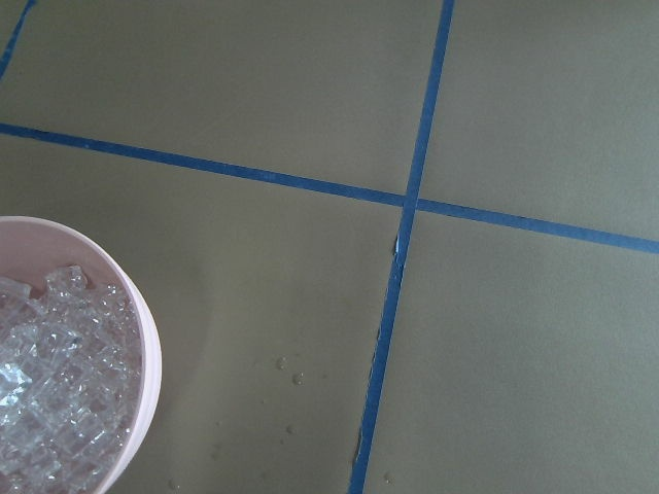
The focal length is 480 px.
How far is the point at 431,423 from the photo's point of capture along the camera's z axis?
13.70 inches

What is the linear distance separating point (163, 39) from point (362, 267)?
0.947ft

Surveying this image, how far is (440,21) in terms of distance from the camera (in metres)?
0.44

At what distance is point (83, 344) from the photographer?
335 mm

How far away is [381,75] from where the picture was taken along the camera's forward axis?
0.42m

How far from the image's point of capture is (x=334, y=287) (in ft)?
1.24

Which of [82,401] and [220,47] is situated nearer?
[82,401]

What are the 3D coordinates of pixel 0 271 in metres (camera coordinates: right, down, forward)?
(-0.242, 0.019, 0.348)

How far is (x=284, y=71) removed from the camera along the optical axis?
43.2 centimetres

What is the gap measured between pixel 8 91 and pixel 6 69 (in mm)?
25

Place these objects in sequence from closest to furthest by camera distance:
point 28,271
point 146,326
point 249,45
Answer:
point 146,326 < point 28,271 < point 249,45

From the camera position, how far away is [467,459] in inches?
13.40

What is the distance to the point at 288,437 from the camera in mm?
351

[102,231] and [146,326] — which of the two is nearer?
[146,326]

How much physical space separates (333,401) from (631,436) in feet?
0.70

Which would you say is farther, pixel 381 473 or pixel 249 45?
pixel 249 45

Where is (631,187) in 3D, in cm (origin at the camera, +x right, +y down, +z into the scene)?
(24.4, -4.7, 38.5)

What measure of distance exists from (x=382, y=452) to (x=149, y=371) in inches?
6.86

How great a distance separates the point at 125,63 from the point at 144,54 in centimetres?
2.0

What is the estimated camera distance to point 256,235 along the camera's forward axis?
39.3cm

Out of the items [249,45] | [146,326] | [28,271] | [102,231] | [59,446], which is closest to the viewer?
[146,326]

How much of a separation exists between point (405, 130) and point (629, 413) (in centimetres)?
27.6

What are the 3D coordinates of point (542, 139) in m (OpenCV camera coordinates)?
(0.178, -0.089, 0.400)
